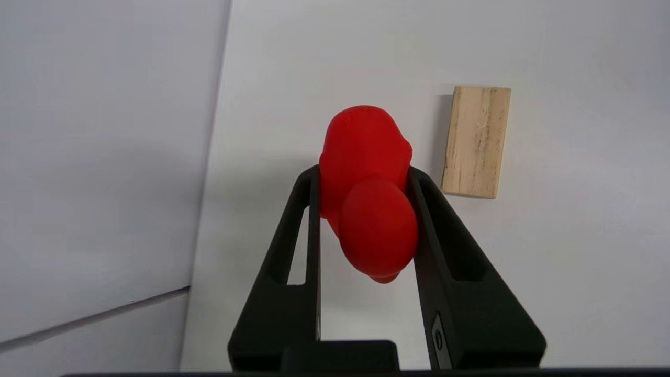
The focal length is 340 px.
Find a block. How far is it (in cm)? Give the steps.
Position in the image: (480, 108)
Opposite edges: (467, 195), (482, 87)
Size in the image = √((482 − 467)² + (195 − 87)²) = 109 px
True size ≈ 6.1 cm
Distance from the camera = focal length × true size / size in the image = 340 × 6.1 / 109 = 19.0 cm
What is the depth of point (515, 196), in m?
0.194
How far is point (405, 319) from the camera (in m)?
0.217
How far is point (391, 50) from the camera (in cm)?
22.5
